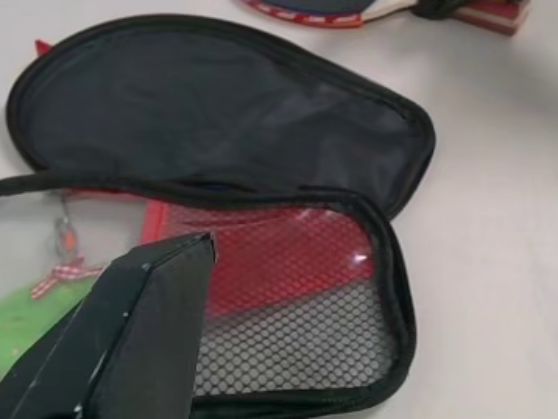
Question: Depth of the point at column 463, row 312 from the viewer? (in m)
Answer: The depth is 0.268 m.

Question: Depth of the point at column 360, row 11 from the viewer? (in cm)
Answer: It's roughly 45.5 cm from the lens.

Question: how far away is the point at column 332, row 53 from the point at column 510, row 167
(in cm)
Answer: Best guess: 16.2 cm.

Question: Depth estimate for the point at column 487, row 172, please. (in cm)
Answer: About 33.4 cm.

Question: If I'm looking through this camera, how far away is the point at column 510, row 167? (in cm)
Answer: The point at column 510, row 167 sits about 33.5 cm away.

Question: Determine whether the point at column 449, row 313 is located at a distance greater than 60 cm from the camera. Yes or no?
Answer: No

